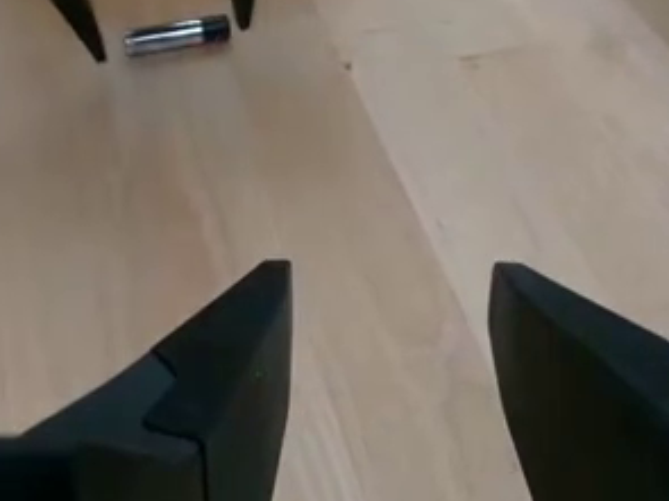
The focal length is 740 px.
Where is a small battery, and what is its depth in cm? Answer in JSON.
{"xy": [198, 30], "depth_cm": 30.0}
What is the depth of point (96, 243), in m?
0.23
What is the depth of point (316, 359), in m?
0.21
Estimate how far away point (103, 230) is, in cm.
23.8
